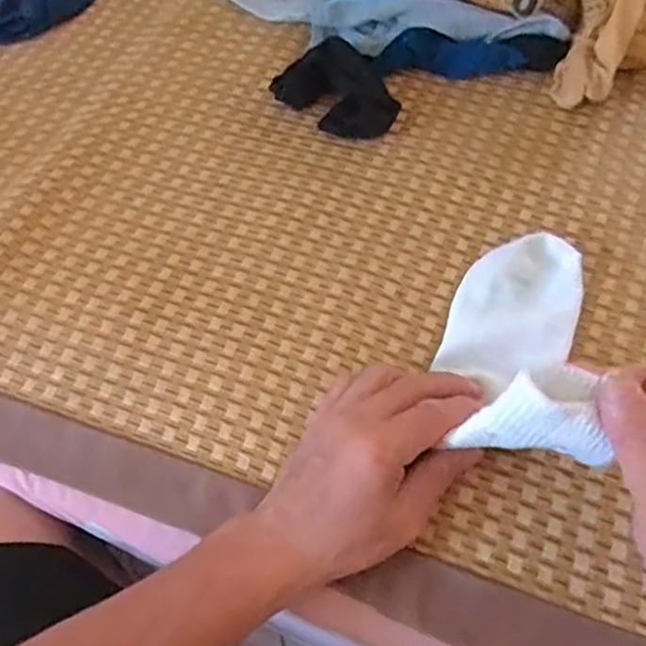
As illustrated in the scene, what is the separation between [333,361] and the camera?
0.48 m

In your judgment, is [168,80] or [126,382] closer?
[126,382]

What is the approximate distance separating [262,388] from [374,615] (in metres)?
0.16

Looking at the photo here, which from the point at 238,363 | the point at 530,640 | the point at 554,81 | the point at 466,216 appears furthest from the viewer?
the point at 554,81

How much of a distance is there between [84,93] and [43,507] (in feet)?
1.23

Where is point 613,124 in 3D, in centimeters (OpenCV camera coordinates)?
(24.5, -16.7, 57.3)

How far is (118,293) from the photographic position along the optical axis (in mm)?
512

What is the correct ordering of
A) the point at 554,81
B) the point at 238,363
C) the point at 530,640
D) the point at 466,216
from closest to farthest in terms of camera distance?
1. the point at 530,640
2. the point at 238,363
3. the point at 466,216
4. the point at 554,81

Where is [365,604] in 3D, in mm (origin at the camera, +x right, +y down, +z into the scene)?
(26, 169, 408)

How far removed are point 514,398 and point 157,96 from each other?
1.460 feet

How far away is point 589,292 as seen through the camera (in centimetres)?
49.3

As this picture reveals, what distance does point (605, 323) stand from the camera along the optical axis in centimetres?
48.0

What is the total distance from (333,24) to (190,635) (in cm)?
50.4

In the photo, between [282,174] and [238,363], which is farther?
[282,174]

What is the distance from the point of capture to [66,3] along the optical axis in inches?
26.69

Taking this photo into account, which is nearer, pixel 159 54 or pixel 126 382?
pixel 126 382

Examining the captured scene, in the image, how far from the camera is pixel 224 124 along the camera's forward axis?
0.60 m

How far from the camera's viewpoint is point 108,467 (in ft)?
1.51

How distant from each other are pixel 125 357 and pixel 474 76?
1.272 ft

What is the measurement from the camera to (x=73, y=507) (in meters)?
0.46

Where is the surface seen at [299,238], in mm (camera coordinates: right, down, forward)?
(-18, -66, 531)

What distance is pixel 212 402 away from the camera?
0.47 metres

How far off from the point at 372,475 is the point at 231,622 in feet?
0.35
